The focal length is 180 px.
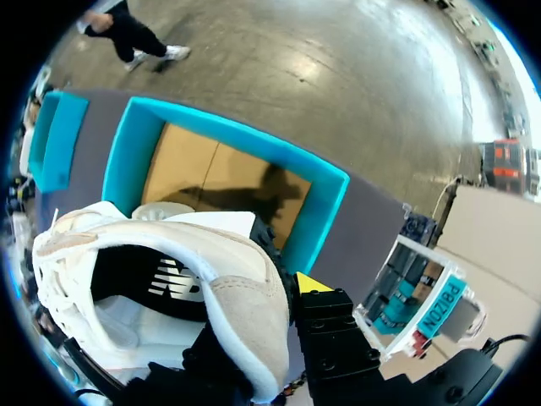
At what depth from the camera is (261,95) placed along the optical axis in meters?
1.04

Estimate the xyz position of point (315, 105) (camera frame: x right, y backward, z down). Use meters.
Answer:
(0.237, -1.105, -0.732)

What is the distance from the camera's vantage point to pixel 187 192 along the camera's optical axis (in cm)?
33.6

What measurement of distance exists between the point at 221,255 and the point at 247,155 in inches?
11.73

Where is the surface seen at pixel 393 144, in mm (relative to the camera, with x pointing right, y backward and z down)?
(954, -1247, -549)

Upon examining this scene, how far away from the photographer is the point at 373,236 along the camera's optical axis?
1.424ft

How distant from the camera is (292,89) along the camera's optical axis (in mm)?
1058

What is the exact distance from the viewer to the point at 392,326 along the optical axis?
3.068ft

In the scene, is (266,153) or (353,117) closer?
(266,153)

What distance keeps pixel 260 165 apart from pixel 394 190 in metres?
1.41

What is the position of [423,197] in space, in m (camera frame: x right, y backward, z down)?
(1.451, -1.405, -0.109)

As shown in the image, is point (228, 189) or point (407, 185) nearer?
point (228, 189)

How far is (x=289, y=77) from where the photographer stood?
3.393 ft

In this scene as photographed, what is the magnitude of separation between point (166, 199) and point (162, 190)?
2.1 centimetres

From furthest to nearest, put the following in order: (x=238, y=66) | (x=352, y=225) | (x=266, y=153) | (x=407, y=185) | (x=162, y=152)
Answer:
(x=407, y=185) > (x=238, y=66) > (x=352, y=225) > (x=162, y=152) > (x=266, y=153)

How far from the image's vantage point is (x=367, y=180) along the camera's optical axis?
40.6 cm

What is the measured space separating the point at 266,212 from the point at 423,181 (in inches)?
70.67

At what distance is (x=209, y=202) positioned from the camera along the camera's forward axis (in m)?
0.35

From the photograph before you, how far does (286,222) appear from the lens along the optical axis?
382mm

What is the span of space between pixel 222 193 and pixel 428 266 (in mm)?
1303

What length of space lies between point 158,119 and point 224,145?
16.0 cm

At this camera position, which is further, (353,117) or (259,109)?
(353,117)

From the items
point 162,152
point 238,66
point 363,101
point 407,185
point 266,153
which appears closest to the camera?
point 266,153
